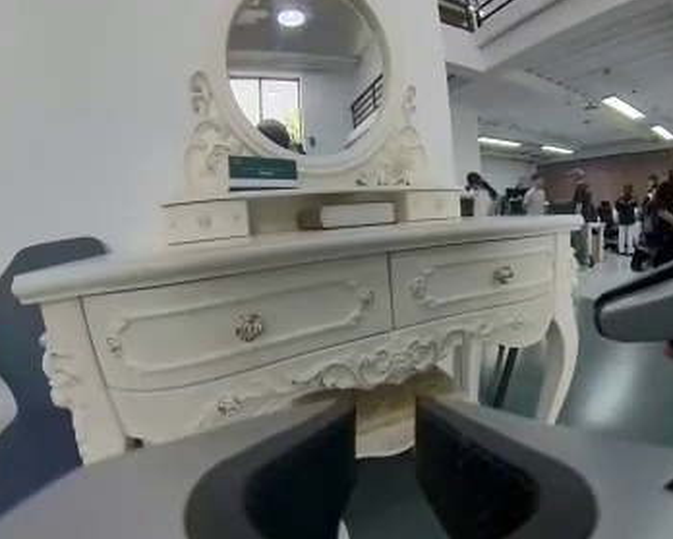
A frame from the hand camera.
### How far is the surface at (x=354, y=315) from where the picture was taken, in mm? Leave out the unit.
363

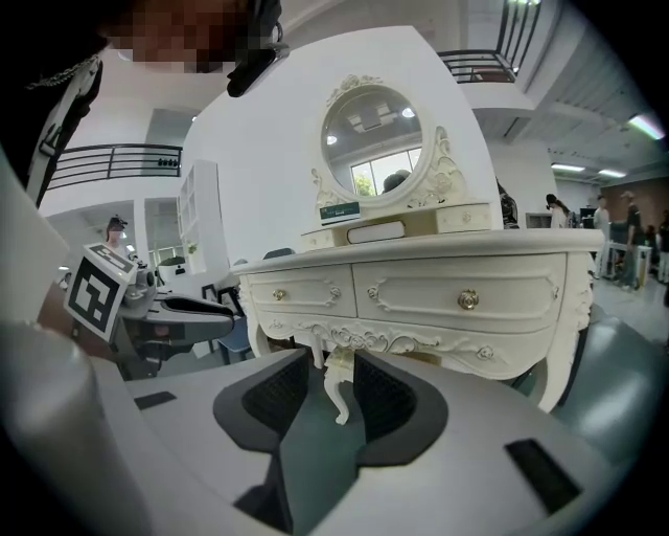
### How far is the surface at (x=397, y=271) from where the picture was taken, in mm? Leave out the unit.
247

